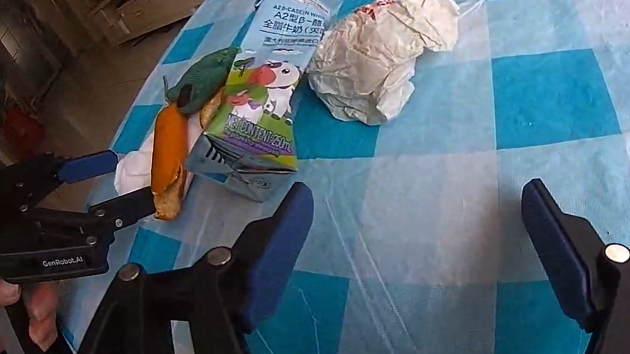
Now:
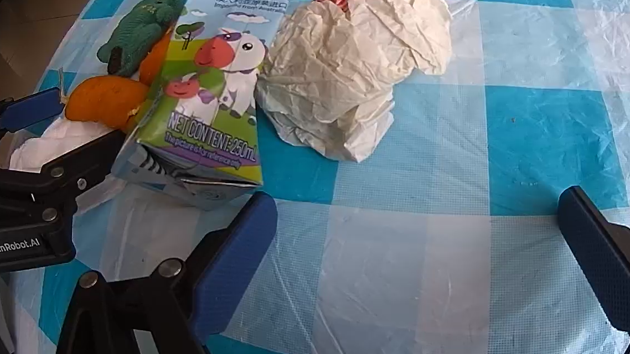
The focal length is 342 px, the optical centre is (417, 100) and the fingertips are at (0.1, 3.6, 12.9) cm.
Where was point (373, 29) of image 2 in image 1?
[391, 23]
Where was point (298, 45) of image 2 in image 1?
[339, 43]
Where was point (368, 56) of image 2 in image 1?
[388, 40]
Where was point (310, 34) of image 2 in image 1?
[348, 34]
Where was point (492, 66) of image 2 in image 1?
[496, 43]
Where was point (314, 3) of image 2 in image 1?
[350, 14]
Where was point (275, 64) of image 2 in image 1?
[324, 59]
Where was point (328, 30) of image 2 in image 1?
[360, 29]
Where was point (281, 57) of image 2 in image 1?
[329, 53]
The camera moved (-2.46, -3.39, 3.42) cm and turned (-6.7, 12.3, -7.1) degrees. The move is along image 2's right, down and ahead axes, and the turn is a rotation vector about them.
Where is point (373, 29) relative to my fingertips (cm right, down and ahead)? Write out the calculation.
In image 1: (391, 23)
Lens distortion: small
With the camera's turn undone = (391, 23) rotated by (6.7, -12.3, 7.1) degrees = (326, -32)
Parallax in y = -32 − 29 = -61 px
Pixels from centre = -32 − 100 = -132 px
Depth = (focal length × move down − pixels from centre × move ahead) / parallax = (342 × (-3.39) − (-132) × 3.42) / (-61) = (-1159.38 − (-451.44)) / (-61) = -707.94 / (-61) = 11.6 cm
Right of the camera = (x − centre x) × depth / focal length = (373 − 417) × 11.6 / 342 = -1.5 cm
Down from the camera = (y − centre y) × depth / focal length = (29 − 100) × 11.6 / 342 = -2.4 cm
From the fingertips = (right, down, depth) − fingertips = (-1.5, -2.4, 11.6) − (0.1, 3.6, 12.9) = (-1.6, -6.0, -1.3) cm
If I closed now, would that point be between the fingertips? no
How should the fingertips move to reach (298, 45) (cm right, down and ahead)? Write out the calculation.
In image 1: (339, 43)
Lens distortion: small
With the camera's turn undone = (339, 43) rotated by (6.7, -12.3, 7.1) degrees = (264, -20)
Parallax in y = -20 − 45 = -65 px
Pixels from centre = -20 − 100 = -120 px
Depth = (focal length × move down − pixels from centre × move ahead) / parallax = (342 × (-3.39) − (-120) × 3.42) / (-65) = (-1159.38 − (-410.4)) / (-65) = -748.98 / (-65) = 11.5 cm
Right of the camera ≈ -4.2 cm
Down from the camera ≈ -1.9 cm
From the fingertips = (right, down, depth) − fingertips = (-4.2, -1.9, 11.5) − (0.1, 3.6, 12.9) = (-4.3, -5.5, -1.4) cm
If I closed now, would that point be between the fingertips? no
